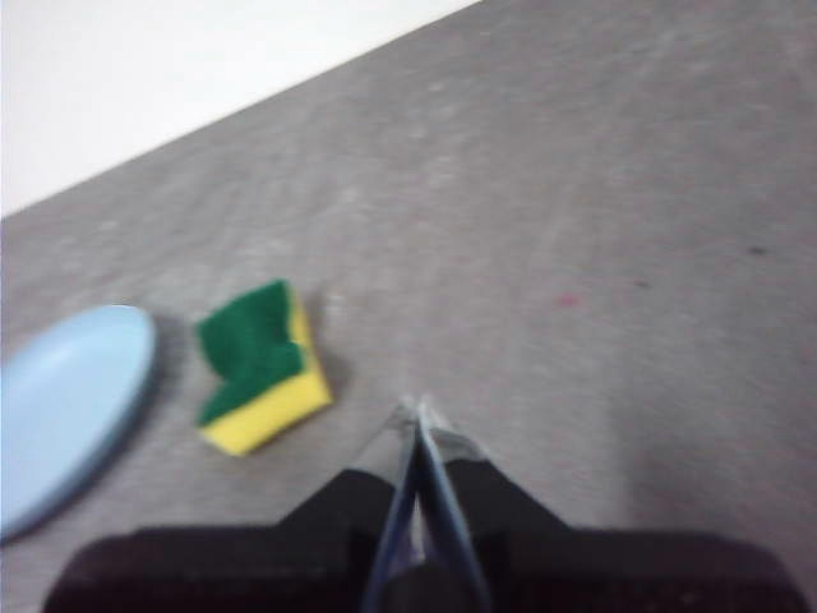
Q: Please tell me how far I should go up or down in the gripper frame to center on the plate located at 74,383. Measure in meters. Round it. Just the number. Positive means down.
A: 0.15
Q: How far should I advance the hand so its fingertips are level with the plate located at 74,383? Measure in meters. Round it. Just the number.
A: 0.28
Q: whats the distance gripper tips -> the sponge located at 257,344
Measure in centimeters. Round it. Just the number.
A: 22
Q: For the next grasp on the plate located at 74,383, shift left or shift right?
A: left
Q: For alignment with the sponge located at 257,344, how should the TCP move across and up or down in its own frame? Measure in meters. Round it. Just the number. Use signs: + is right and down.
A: -0.09, 0.07
